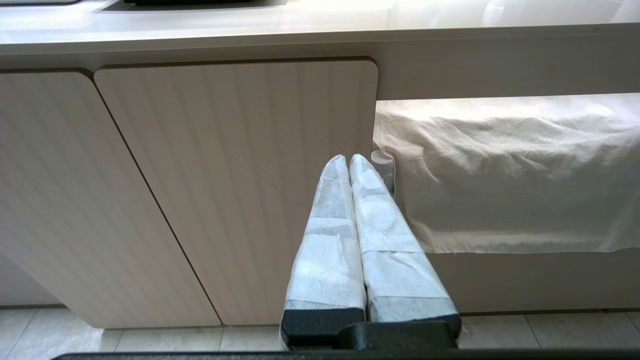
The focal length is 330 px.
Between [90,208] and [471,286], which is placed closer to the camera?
[90,208]

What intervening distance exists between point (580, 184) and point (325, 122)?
0.656 m

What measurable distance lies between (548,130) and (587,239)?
0.922ft

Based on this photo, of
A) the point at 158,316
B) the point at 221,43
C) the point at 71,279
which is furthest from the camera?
the point at 158,316

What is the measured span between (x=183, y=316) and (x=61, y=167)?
0.610m

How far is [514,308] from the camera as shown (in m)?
1.034

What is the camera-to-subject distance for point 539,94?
519mm

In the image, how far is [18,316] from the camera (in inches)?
44.87

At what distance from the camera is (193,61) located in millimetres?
463

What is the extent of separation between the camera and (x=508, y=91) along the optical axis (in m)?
0.512

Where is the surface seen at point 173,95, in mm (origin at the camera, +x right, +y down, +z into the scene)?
(-222, -131, 486)

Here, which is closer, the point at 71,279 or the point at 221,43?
the point at 221,43

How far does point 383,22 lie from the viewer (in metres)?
0.463

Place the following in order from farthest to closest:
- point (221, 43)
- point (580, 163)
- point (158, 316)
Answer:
1. point (158, 316)
2. point (580, 163)
3. point (221, 43)

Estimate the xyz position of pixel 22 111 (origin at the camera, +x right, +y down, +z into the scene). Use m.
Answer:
(-0.467, -0.111, 0.505)

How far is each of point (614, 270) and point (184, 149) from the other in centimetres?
111.9

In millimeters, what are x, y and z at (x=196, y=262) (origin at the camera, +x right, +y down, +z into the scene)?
(-305, 193, 792)

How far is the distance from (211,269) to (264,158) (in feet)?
1.290

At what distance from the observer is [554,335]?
102.3cm

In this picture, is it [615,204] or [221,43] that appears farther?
[615,204]

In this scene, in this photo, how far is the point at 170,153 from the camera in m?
0.562

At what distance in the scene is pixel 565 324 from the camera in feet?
3.418

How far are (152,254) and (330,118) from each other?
55.8 cm
